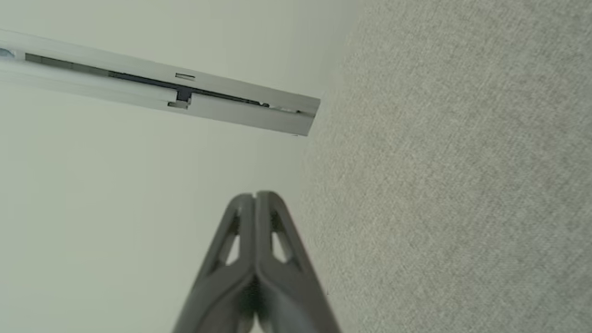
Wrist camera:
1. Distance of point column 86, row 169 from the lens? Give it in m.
Close to 0.794 meters.
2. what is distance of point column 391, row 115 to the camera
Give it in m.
About 0.282 meters.
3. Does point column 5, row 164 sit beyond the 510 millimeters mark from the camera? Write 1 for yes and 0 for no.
1
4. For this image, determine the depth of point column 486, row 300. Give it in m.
Maybe 0.190 meters.
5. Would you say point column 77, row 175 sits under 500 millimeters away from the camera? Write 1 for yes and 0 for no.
0
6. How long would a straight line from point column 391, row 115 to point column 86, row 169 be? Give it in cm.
roughly 68.0 centimeters
